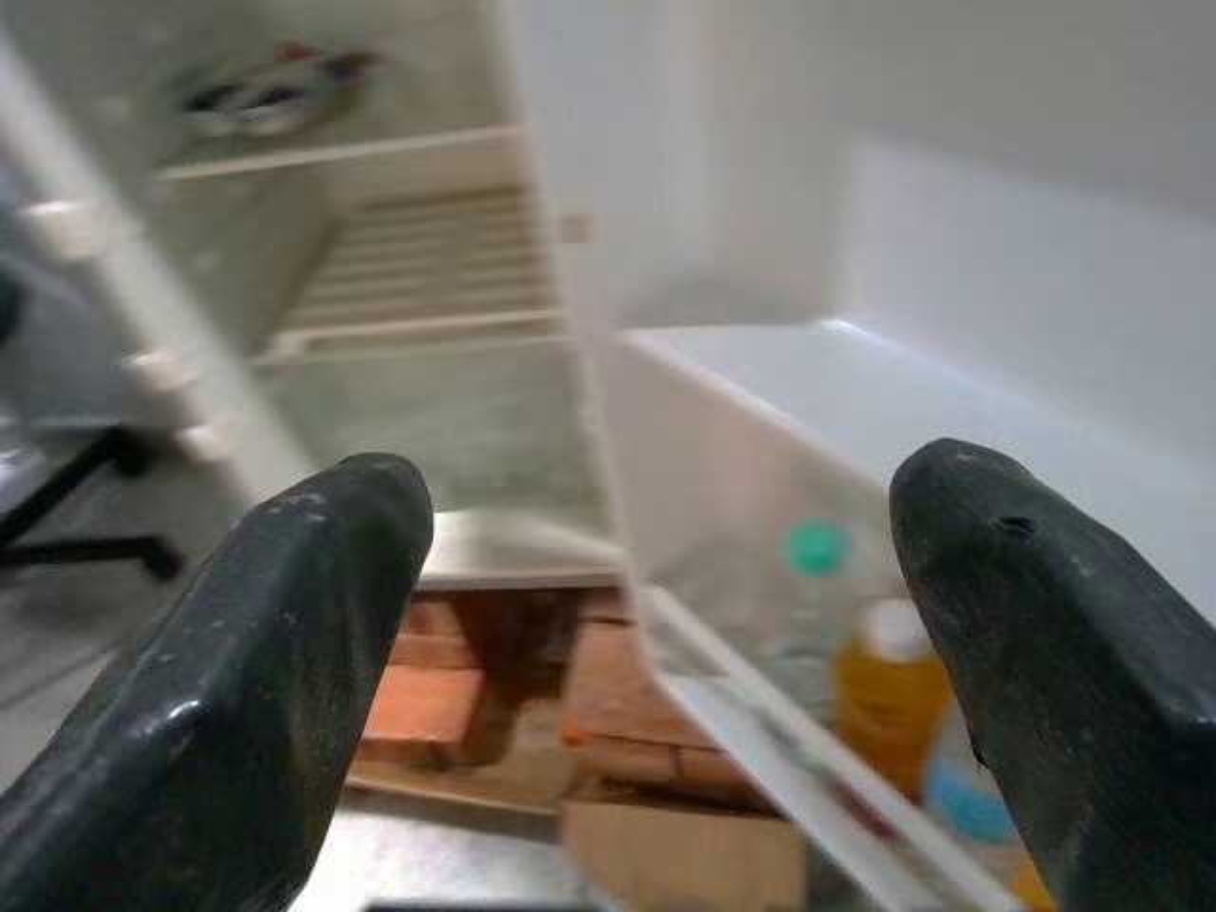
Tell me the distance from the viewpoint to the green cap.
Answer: 0.419m, roughly.
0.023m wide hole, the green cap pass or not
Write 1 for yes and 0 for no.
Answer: 0
